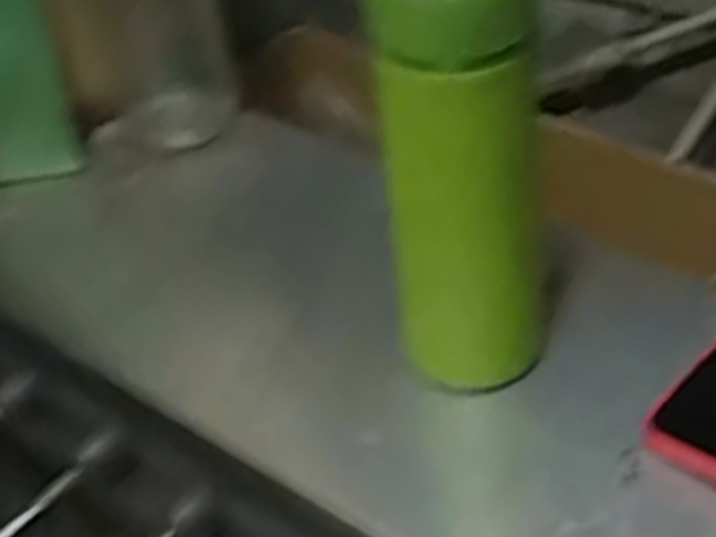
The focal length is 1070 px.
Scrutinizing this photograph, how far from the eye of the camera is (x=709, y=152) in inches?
61.03

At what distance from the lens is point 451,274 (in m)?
0.46

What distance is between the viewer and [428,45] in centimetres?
39.9

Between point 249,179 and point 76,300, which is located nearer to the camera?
point 76,300

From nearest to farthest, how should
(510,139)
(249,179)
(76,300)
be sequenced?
1. (510,139)
2. (76,300)
3. (249,179)

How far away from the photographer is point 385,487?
0.45 meters

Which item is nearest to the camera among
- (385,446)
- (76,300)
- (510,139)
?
(510,139)

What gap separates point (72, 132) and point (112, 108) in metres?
0.03

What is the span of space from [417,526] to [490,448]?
47mm

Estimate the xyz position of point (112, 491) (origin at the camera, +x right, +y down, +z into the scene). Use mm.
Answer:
(-117, 106, 513)

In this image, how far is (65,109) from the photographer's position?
637 millimetres

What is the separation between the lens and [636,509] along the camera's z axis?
42.1 cm

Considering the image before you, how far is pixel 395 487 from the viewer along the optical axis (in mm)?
448

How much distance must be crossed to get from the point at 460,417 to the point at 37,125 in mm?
319

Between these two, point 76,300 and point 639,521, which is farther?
point 76,300

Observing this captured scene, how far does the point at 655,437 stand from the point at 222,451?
18.8 centimetres

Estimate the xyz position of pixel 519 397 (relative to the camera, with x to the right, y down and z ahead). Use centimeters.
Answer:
(7.0, 5.6, 46.2)

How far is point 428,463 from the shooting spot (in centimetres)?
45.5

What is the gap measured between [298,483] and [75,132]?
0.958ft

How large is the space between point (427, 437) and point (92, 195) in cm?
29.0

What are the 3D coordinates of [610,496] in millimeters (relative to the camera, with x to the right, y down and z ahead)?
(101, 91, 424)

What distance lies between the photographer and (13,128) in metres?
0.63
